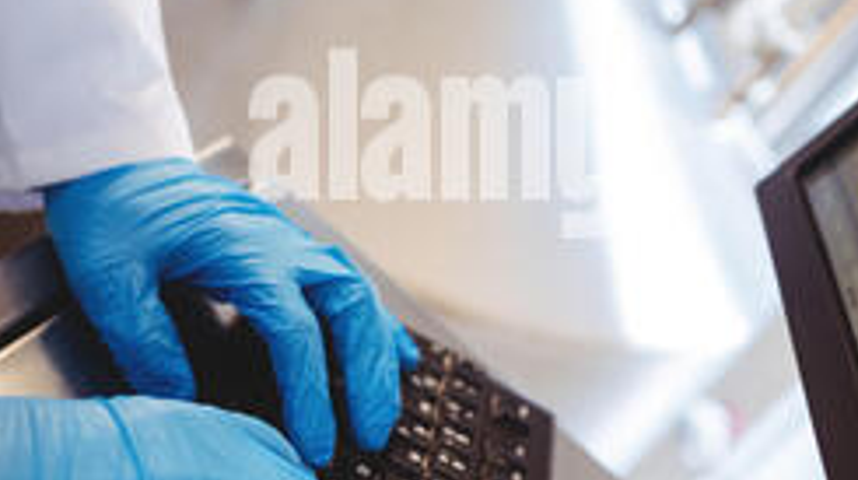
the point at (253, 40) vs the blue latex glove near (236, 271) closest:
The blue latex glove near (236, 271)
depth reading for the point at (429, 22):
0.88 m
measured distance the point at (579, 169) to the blue latex glove near (236, 271):
0.31 m
lens-to-point at (579, 169) distance:
0.87 m
lens-to-point at (481, 12) distance:
0.91 m
